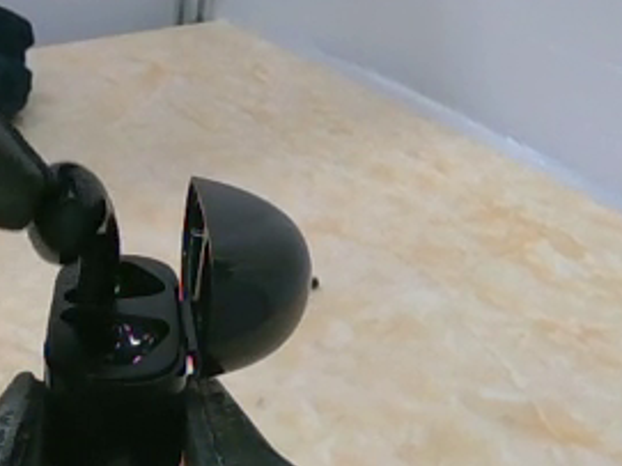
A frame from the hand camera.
- What depth does the camera see pixel (81,409) at in mm? A rough figure will do. Use a full sentence.
- Seen from the camera, pixel (81,409) lies at a depth of 118 mm.
- What is the depth value of pixel (297,340) in mm? A rough figure will do. Use a full sentence.
- The camera is separated from pixel (297,340) by 484 mm.
- What is the distance between the camera and pixel (441,154) in mm? A rough figure will do. Use a full sentence.
- The distance from the camera to pixel (441,154) is 726 mm.
- How much further from the lens than pixel (568,76) is pixel (260,53) in mm? A rough figure will do. Use a full sentence.
- With pixel (568,76) set to zero depth, pixel (260,53) sits at 153 mm.
- I want to know how far pixel (375,134) is from the camera. (in mm) A rough figure will do. Use a full sentence.
- The estimated depth of pixel (375,134) from the camera is 743 mm.
- Depth estimate for pixel (74,340), please. (in mm) A rough figure will do. Use a full sentence.
- In camera coordinates, pixel (74,340) has a depth of 126 mm.
- How far is it from pixel (81,409) over to pixel (375,134) in mm? A rough figure will do. Use a full sentence.
- Going straight from pixel (81,409) to pixel (375,134) covers 638 mm.
